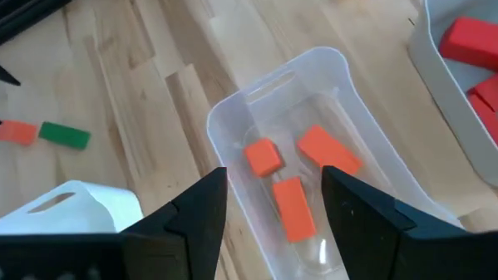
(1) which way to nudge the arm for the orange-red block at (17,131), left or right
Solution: Left
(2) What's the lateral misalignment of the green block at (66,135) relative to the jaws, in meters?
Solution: Left: 0.274 m
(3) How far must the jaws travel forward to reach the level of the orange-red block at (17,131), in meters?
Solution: 0.263 m
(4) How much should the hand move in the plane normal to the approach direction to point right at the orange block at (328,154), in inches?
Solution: Right: 2.6 in, down: 2.3 in
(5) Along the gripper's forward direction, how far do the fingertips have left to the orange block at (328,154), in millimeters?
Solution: 145 mm
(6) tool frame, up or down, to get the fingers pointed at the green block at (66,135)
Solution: Down
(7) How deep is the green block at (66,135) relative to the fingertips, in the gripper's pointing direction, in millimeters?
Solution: 257 mm
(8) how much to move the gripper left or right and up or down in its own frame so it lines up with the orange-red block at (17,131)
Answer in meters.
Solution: Left: 0.350 m, down: 0.080 m
